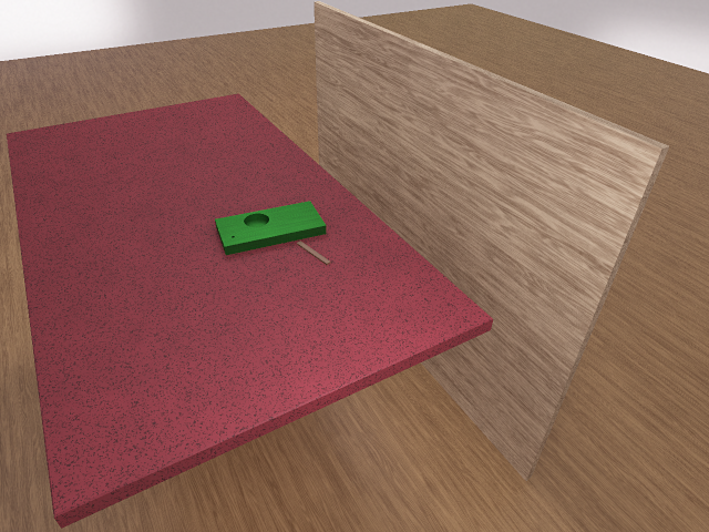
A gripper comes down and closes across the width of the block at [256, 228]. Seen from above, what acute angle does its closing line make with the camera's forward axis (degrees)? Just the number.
22
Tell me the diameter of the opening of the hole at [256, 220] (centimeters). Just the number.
5.1
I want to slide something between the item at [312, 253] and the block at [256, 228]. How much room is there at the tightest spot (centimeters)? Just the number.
1.0
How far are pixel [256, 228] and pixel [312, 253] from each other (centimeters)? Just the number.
12.9
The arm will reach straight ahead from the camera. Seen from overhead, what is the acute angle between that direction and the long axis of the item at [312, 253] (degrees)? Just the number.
44
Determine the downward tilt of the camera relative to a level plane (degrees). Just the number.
38
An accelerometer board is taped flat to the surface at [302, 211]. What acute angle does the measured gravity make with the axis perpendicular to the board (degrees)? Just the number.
0
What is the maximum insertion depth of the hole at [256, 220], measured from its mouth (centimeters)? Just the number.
1.5
